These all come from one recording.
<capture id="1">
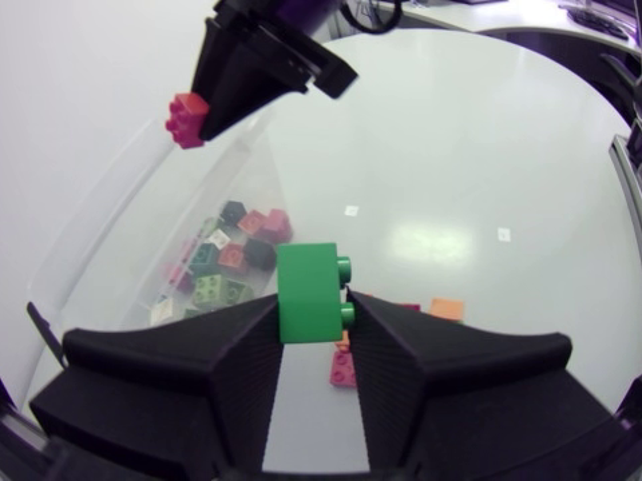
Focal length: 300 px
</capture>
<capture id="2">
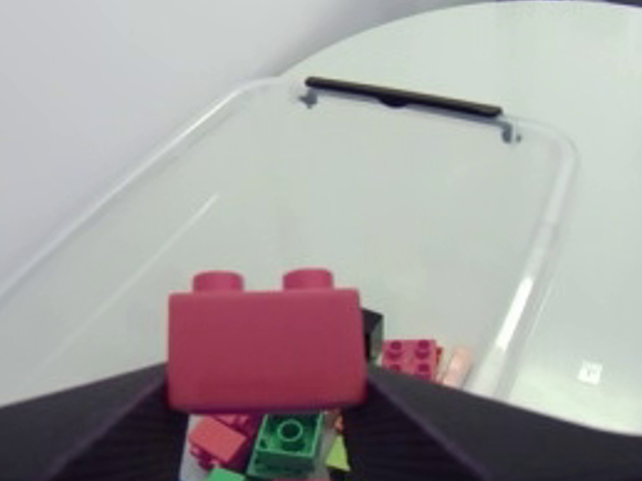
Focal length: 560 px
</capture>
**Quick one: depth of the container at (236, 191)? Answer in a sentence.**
The depth of the container at (236, 191) is 30.8 centimetres.

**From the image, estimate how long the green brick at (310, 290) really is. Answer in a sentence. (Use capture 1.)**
The longest side of the green brick at (310, 290) is approximately 3.0 centimetres.

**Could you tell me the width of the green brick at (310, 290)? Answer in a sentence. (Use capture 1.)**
The true width of the green brick at (310, 290) is 1.9 centimetres.

